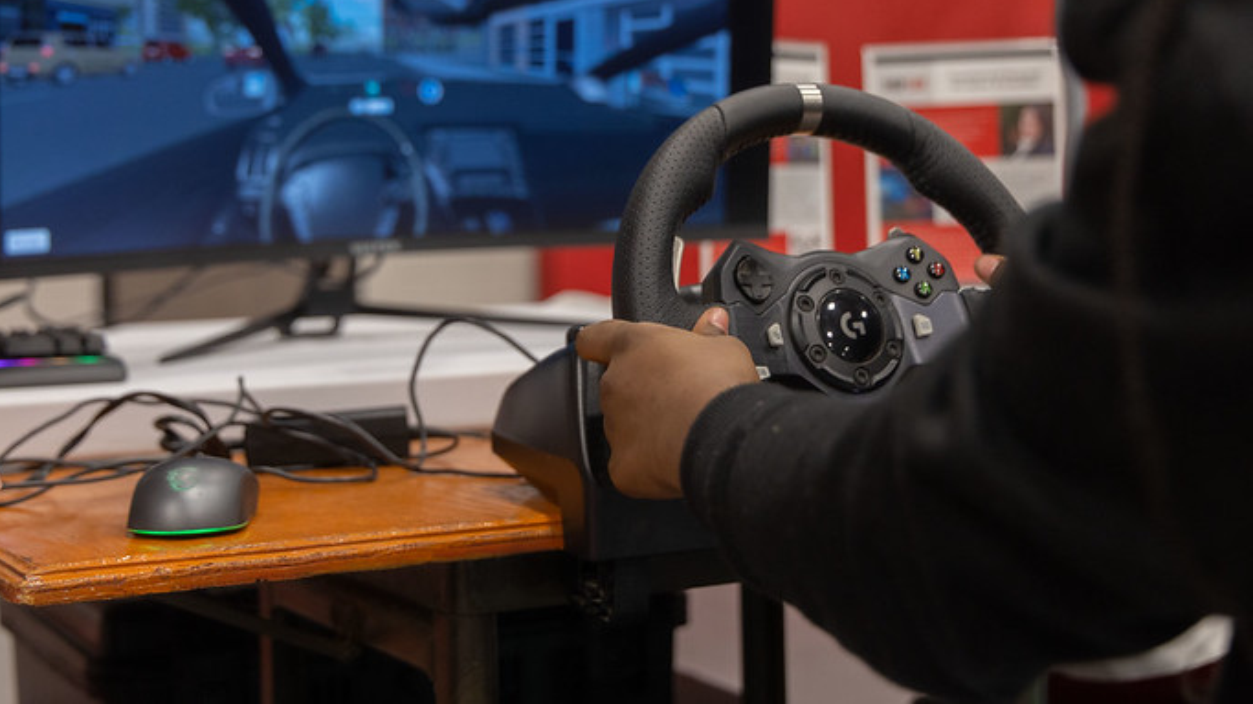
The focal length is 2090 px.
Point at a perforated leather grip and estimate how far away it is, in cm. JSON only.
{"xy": [758, 125], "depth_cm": 131.5}
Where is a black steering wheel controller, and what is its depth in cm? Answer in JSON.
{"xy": [758, 294], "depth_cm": 127.9}
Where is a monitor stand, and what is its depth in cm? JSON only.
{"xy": [334, 308], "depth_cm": 199.3}
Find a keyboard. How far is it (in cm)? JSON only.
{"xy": [22, 356], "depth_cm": 170.4}
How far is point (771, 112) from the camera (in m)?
1.317
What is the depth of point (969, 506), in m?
0.987
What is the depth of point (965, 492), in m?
0.984
